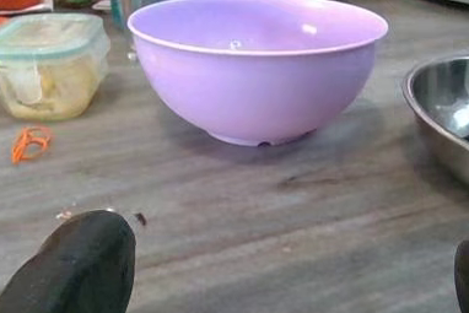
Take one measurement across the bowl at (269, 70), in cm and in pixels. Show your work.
Actual size ≈ 11.4 cm
Endpoints: (144, 70), (371, 70)
Apparent size = 371 − 144 = 227 px
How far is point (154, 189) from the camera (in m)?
0.241
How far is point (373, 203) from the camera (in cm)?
23.1
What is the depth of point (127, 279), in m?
0.097
